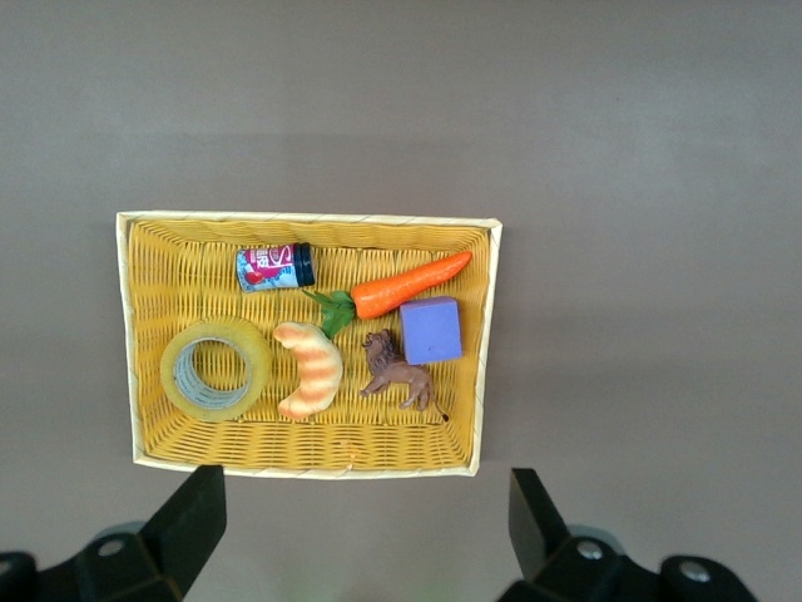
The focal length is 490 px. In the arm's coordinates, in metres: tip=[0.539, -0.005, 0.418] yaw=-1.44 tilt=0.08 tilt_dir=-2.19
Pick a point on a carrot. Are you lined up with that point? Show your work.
Carrot: at (374, 297)
Where the gripper would land: (372, 301)
Offset right in the image ≈ 0.002 m
Offset up in the image ≈ 0.004 m
Image right, in the arm's axes = (cos(yaw), sin(yaw)) = (cos(-1.44), sin(-1.44)) = (0.130, -0.991)
Image up, in the arm's axes = (-sin(yaw), cos(yaw)) = (0.991, 0.130)
Move = offset right * image right + offset up * image up = 0.002 * (0.130, -0.991) + 0.004 * (0.991, 0.130) = (0.004, -0.001) m
Target = tip + move = (0.539, -0.005) + (0.004, -0.001) = (0.543, -0.006) m
Length of the move = sqrt(0.004^2 + (-0.001)^2) = 0.004 m
Lined up (within 0.02 m)? 0.004 < 0.02, so yes
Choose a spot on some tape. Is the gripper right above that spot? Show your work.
Tape: at (209, 404)
Where the gripper would land: (372, 301)
Offset right in the image ≈ -0.184 m
Offset up in the image ≈ -0.114 m
Image right, in the arm's axes = (cos(yaw), sin(yaw)) = (cos(-1.44), sin(-1.44)) = (0.130, -0.991)
Image up, in the arm's axes = (-sin(yaw), cos(yaw)) = (0.991, 0.130)
Move = offset right * image right + offset up * image up = -0.184 * (0.130, -0.991) + (-0.114) * (0.991, 0.130) = (-0.137, 0.168) m
Target = tip + move = (0.539, -0.005) + (-0.137, 0.168) = (0.402, 0.163) m
Length of the move = sqrt((-0.137)^2 + 0.168^2) = 0.217 m
Lined up (within 0.02 m)? 0.217 >= 0.02, so no
